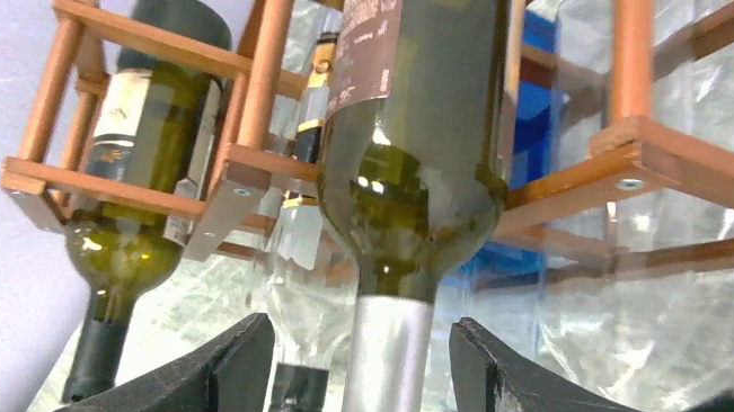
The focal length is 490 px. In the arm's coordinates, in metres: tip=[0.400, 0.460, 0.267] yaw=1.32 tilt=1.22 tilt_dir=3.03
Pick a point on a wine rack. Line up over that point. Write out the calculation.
Wine rack: at (647, 158)
Going straight down, the gripper lands at: (384, 339)
Offset right in the image ≈ 0.088 m
Offset up in the image ≈ 0.050 m
Image right, in the arm's axes = (cos(yaw), sin(yaw)) = (cos(1.32), sin(1.32)) = (0.248, 0.969)
Image up, in the arm's axes = (-sin(yaw), cos(yaw)) = (-0.969, 0.248)
Move = offset right × image right + offset up × image up = 0.088 × (0.248, 0.969) + 0.050 × (-0.969, 0.248) = (-0.027, 0.098) m
New position = tip + move = (0.400, 0.460) + (-0.027, 0.098) = (0.373, 0.558) m
Length of the move = √((-0.027)² + 0.098²) = 0.102 m
Lined up already (within 0.02 m)? 0.102 ≥ 0.02, so no
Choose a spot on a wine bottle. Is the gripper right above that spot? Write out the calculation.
Wine bottle: at (418, 128)
Going straight down, the gripper lands at: (384, 339)
Offset right in the image ≈ 0.022 m
Offset up in the image ≈ 0.064 m
Image right, in the arm's axes = (cos(yaw), sin(yaw)) = (cos(1.32), sin(1.32)) = (0.248, 0.969)
Image up, in the arm's axes = (-sin(yaw), cos(yaw)) = (-0.969, 0.248)
Move = offset right × image right + offset up × image up = 0.022 × (0.248, 0.969) + 0.064 × (-0.969, 0.248) = (-0.057, 0.037) m
New position = tip + move = (0.400, 0.460) + (-0.057, 0.037) = (0.343, 0.497) m
Length of the move = √((-0.057)² + 0.037²) = 0.068 m
Lined up (within 0.02 m)? 0.068 ≥ 0.02, so no
